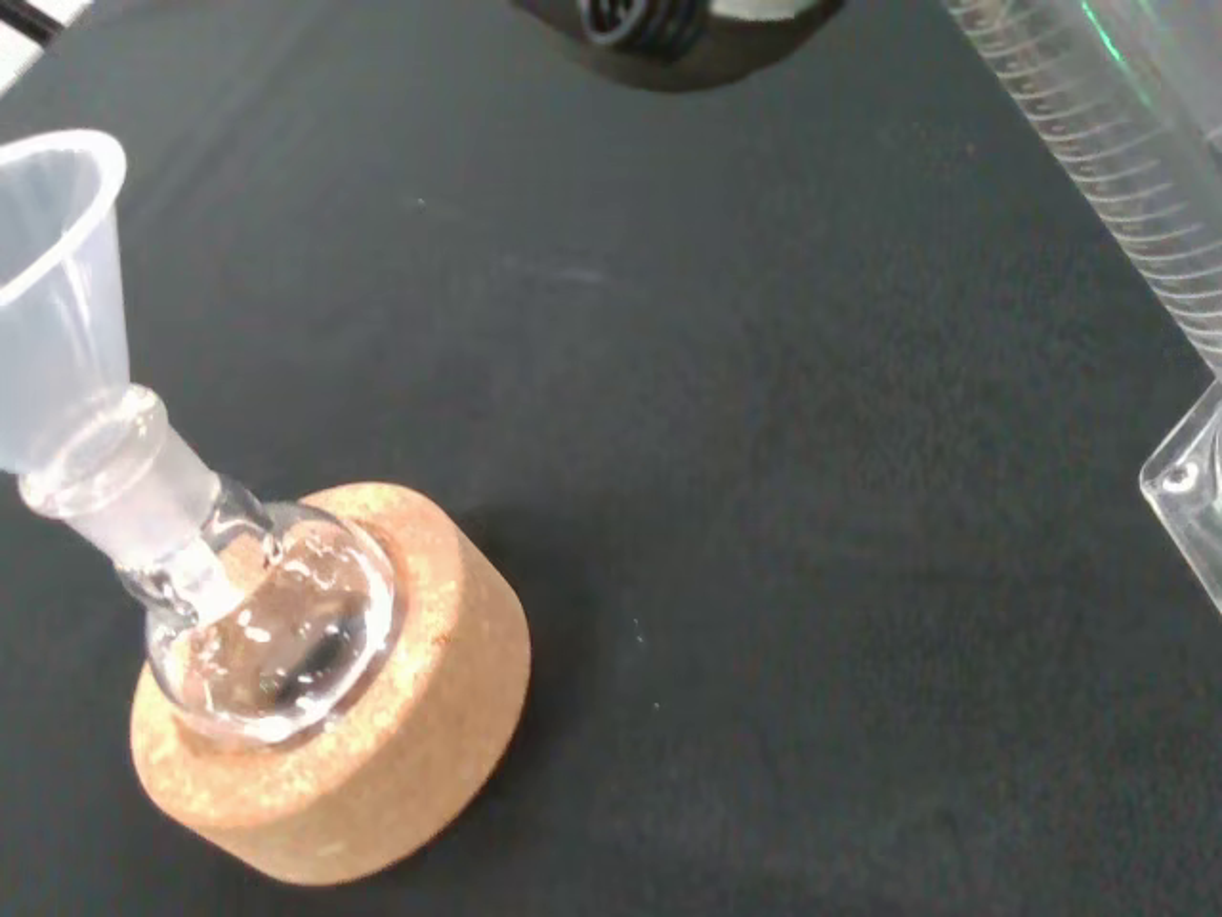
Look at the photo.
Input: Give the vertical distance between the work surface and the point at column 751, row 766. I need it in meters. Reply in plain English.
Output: Measured up from the work surface, the point at column 751, row 766 is at 0.000 m.
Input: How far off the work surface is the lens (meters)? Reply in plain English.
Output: The camera is 0.190 m above the work surface.
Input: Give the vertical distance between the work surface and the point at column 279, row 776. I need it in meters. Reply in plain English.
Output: Measured up from the work surface, the point at column 279, row 776 is at 0.031 m.
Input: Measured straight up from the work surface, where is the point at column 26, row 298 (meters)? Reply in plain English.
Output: Measured up from the work surface, the point at column 26, row 298 is at 0.126 m.
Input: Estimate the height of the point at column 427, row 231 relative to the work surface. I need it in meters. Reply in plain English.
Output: Measured up from the work surface, the point at column 427, row 231 is at 0.000 m.
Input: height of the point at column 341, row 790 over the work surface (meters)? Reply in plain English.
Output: Measured up from the work surface, the point at column 341, row 790 is at 0.027 m.
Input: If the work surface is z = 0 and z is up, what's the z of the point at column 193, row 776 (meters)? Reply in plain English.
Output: The point at column 193, row 776 is 0.032 m above the work surface.
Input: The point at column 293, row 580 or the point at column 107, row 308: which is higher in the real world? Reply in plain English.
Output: The one that's higher is the point at column 107, row 308.
